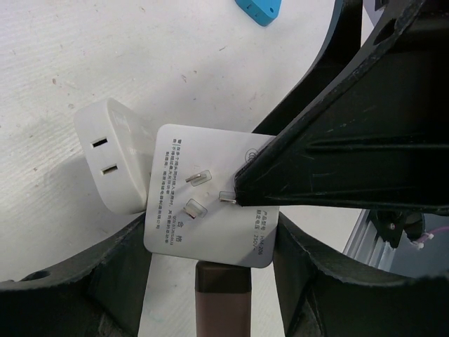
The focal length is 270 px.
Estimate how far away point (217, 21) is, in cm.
27.9
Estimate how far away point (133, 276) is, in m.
0.107
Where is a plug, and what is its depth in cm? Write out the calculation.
Position in the image: (116, 140)
Edge pixels: (103, 100), (142, 210)
Size in the image = sqrt((142 - 103)^2 + (210 - 100)^2) = 117 px
Physical size: about 5.1 cm
Depth = focal length * physical size / size in the image = 270 * 5.1 / 117 = 11.8 cm
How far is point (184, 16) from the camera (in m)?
0.254
